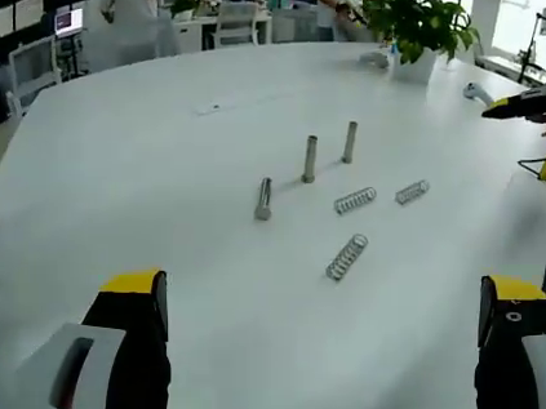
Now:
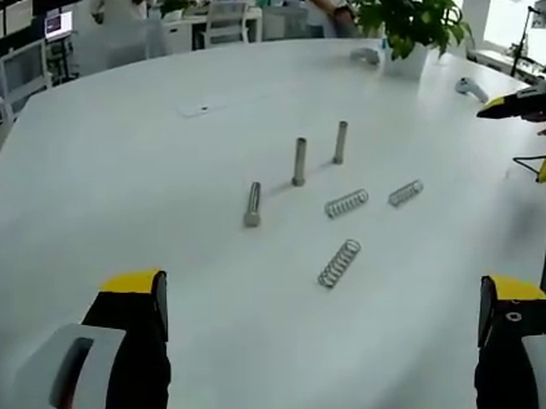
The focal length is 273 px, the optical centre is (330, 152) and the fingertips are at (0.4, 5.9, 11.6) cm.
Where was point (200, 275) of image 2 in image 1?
[207, 268]
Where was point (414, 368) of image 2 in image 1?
[416, 369]
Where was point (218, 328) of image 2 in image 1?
[224, 321]
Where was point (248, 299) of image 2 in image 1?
[255, 292]
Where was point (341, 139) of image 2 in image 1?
[350, 139]
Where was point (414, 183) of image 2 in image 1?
[421, 183]
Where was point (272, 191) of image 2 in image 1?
[282, 187]
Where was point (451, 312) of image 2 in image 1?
[453, 315]
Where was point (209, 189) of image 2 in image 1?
[219, 184]
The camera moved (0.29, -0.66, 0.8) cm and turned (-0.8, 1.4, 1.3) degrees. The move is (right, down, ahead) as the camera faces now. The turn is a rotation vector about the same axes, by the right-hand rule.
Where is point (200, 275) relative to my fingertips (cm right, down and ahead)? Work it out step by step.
Same point in image 1: (207, 268)
Lens distortion: too large to triangulate
Depth ≈ 19.9 cm
Right of the camera ≈ -11.1 cm
Down from the camera ≈ 10.6 cm
From the fingertips = (right, down, depth) − fingertips = (-11.1, 10.6, 19.9) − (0.4, 5.9, 11.6) = (-11.5, 4.7, 8.3) cm
Between the fingers? no
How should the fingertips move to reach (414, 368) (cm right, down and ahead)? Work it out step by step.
Same point in image 1: (416, 369)
Lens distortion: too large to triangulate
Depth ≈ 14.8 cm
Right of the camera ≈ 6.3 cm
Down from the camera ≈ 16.0 cm
From the fingertips = (right, down, depth) − fingertips = (6.3, 16.0, 14.8) − (0.4, 5.9, 11.6) = (5.9, 10.1, 3.2) cm
Between the fingers? no
